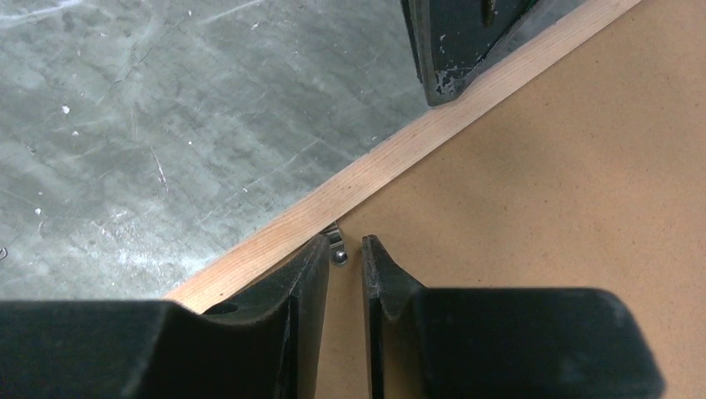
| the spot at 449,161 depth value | 16.3 cm |
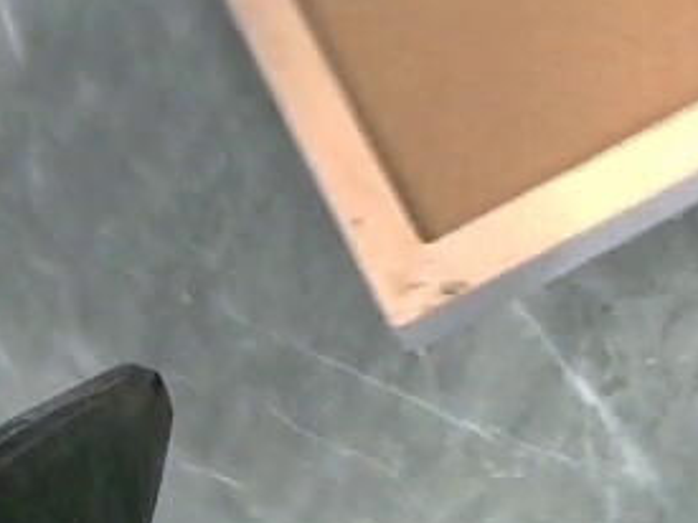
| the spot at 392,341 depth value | 35.0 cm |
